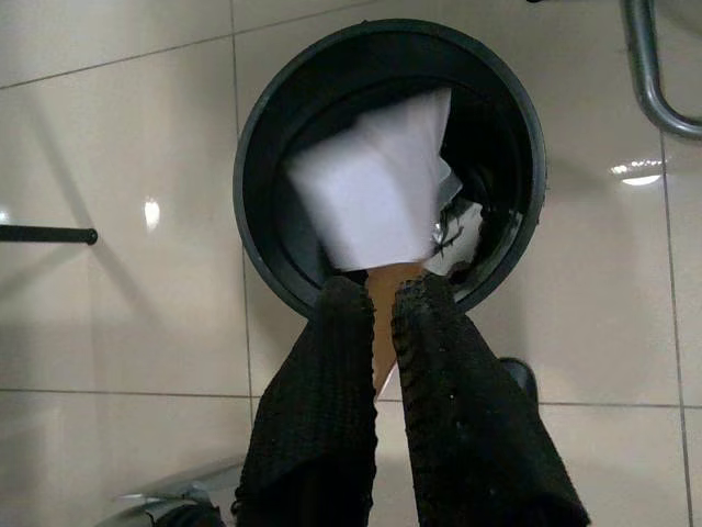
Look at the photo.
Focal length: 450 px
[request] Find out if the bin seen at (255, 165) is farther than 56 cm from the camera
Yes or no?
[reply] no
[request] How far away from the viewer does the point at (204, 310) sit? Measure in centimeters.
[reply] approx. 69.9 cm
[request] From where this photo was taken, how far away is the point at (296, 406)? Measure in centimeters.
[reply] approx. 6.3 cm
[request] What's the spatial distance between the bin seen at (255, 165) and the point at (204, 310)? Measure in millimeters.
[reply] approx. 368 mm
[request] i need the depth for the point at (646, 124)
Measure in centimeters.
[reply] approx. 52.8 cm
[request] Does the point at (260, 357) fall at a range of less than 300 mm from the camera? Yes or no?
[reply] no
